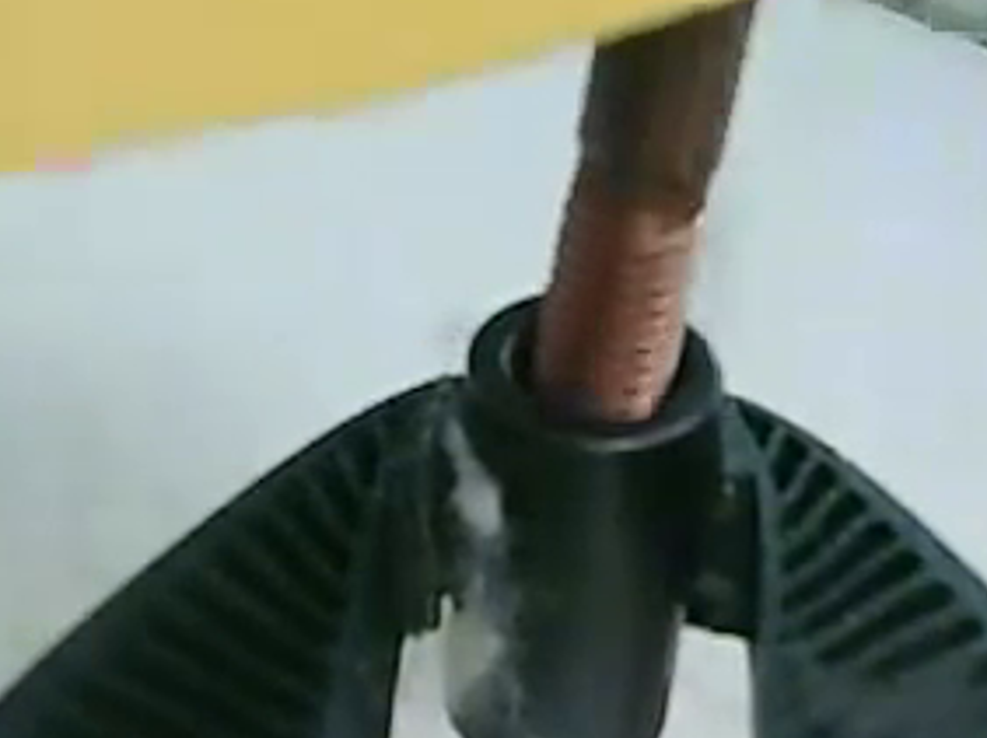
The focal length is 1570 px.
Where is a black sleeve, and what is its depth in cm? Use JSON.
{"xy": [582, 568], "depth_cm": 11.8}
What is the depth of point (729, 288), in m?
0.35
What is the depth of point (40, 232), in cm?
34.0
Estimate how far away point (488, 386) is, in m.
0.12
